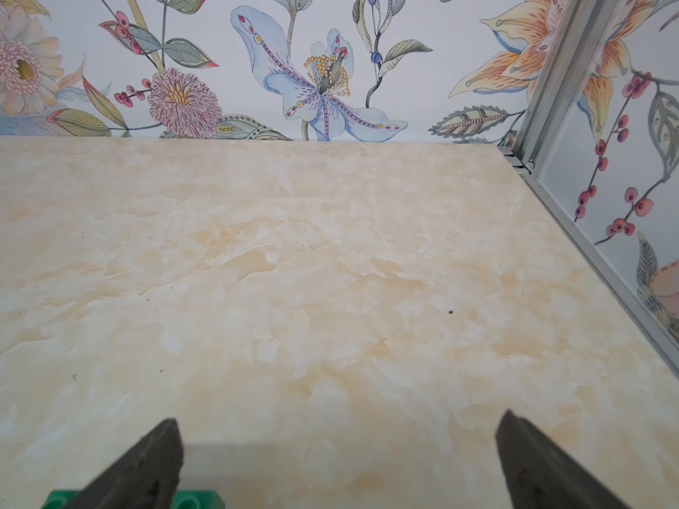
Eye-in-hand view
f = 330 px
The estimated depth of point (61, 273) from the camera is 10.4 inches.
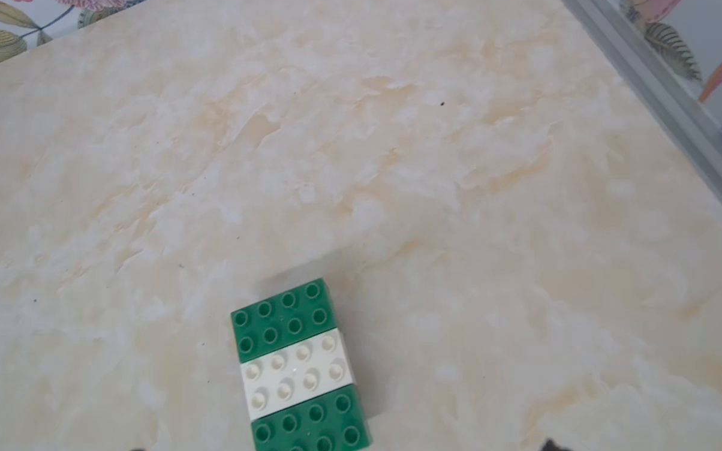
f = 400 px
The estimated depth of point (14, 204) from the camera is 14.7 inches.
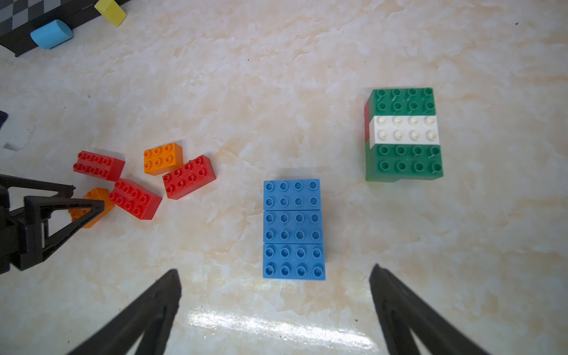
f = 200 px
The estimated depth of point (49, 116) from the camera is 14.4 inches.
